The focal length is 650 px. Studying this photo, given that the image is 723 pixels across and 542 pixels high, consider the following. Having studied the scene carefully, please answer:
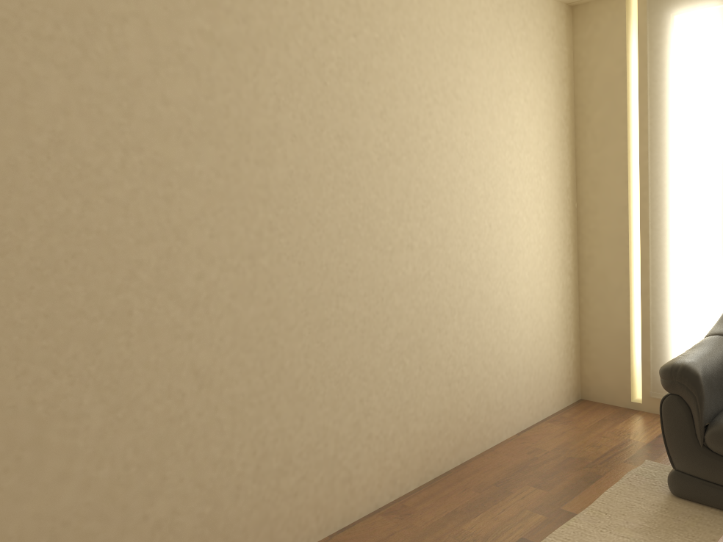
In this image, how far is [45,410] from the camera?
80.7 inches

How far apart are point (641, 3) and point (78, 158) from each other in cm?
334

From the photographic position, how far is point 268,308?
2623mm

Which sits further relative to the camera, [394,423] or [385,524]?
[394,423]

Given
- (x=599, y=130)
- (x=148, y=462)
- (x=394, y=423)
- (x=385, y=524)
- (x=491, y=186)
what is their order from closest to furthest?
1. (x=148, y=462)
2. (x=385, y=524)
3. (x=394, y=423)
4. (x=491, y=186)
5. (x=599, y=130)

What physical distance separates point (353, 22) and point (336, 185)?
0.73 m

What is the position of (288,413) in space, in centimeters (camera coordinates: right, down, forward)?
(-30, 60, 272)

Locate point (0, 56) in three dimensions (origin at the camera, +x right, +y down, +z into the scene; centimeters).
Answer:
(-106, -63, 192)

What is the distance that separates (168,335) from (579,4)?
3325 mm

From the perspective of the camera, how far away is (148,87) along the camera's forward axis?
2231 mm

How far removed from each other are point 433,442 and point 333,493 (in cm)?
69

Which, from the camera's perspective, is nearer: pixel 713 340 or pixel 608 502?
pixel 608 502

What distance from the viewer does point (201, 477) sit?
245 centimetres

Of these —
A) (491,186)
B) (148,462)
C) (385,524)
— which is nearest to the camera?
(148,462)

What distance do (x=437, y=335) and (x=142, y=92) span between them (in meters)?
1.87

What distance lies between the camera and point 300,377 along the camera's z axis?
9.04ft

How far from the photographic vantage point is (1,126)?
1.93 m

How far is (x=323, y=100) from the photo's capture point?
2.77m

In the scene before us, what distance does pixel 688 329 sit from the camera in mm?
3879

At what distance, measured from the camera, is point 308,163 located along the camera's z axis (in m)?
2.73

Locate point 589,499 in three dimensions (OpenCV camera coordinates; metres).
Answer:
(1.08, 1.08, 3.08)

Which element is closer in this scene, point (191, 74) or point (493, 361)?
point (191, 74)

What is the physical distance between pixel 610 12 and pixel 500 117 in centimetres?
108
